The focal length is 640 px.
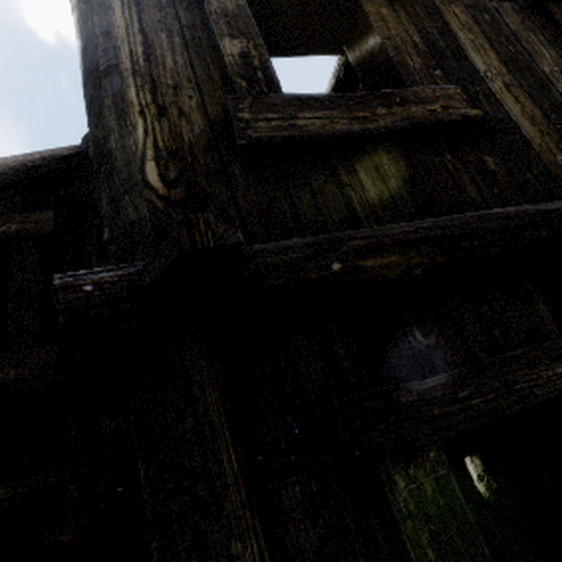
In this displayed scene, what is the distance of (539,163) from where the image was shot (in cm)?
316

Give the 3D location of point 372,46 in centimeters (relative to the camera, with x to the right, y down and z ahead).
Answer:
(55, -140, 369)

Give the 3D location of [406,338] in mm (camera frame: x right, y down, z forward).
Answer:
(489, 221, 2417)

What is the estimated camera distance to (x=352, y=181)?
291cm

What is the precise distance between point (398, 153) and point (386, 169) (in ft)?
0.47

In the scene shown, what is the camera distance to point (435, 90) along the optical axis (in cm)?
332

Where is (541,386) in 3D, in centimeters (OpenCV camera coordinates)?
(97, 40, 226)

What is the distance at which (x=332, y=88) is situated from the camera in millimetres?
5393

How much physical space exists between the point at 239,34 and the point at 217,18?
0.17 m

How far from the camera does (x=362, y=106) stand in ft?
10.3

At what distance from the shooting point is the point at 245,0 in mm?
3570

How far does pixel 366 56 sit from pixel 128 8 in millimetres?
1346

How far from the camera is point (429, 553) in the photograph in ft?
6.28

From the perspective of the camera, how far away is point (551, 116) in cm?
343

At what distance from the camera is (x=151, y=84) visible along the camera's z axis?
3065 millimetres
